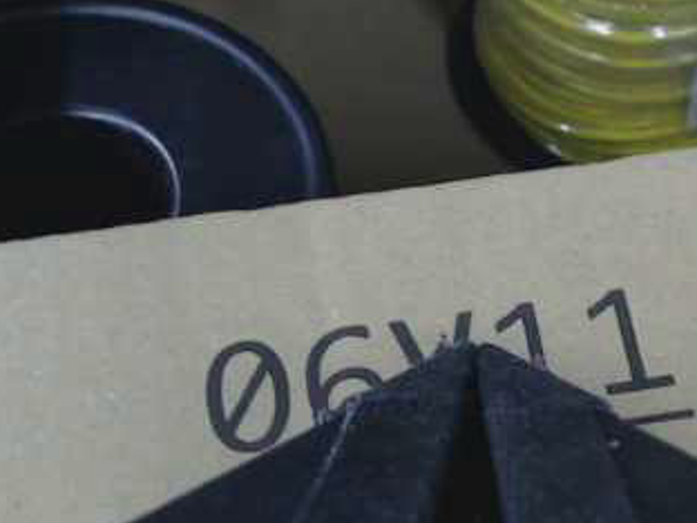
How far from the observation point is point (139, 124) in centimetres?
26.0

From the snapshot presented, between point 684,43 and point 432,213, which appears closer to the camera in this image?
point 432,213

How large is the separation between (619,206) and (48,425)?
0.077 metres

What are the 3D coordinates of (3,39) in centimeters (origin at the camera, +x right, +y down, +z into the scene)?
(-6.1, -3.9, 26.8)

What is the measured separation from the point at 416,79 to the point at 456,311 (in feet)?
0.667

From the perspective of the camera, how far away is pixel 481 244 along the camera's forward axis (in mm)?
186

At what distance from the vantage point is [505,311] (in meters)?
0.180

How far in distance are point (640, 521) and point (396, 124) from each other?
0.892 ft

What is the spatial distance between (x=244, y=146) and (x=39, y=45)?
0.044m

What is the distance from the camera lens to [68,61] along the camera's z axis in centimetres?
26.7

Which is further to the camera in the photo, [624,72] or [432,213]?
[624,72]

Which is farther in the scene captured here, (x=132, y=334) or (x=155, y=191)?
(x=155, y=191)

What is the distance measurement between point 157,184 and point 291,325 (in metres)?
0.084

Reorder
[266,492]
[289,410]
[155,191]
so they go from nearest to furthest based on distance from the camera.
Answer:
[266,492]
[289,410]
[155,191]

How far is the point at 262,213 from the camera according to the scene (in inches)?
7.48

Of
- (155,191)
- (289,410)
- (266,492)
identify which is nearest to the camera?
(266,492)

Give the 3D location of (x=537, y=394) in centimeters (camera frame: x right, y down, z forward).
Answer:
(1.8, 1.3, 14.0)

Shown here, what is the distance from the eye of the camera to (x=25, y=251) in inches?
7.42

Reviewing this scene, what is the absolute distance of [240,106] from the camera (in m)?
0.258

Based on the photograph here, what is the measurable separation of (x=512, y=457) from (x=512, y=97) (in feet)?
0.846

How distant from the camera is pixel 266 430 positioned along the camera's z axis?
17.2cm

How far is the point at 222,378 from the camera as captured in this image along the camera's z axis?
17.6 cm

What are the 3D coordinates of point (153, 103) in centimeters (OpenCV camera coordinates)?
(-3.4, -2.8, 26.1)
